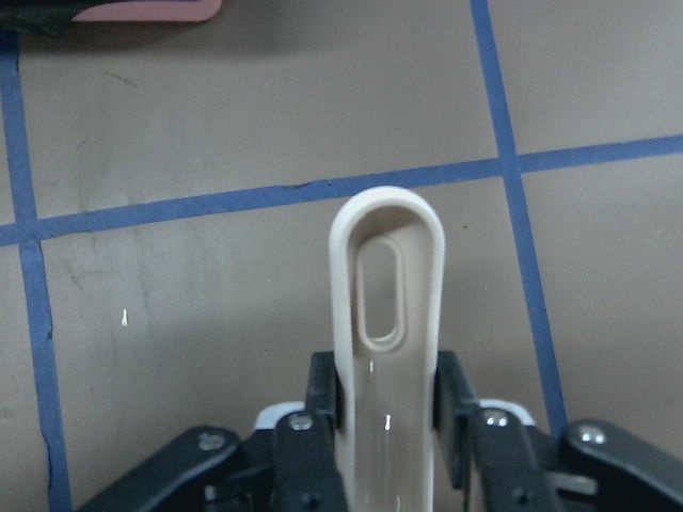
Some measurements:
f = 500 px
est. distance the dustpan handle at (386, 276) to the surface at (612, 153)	138 millimeters
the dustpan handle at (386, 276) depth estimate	246 millimeters
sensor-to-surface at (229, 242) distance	243 millimeters
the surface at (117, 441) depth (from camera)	230 millimeters
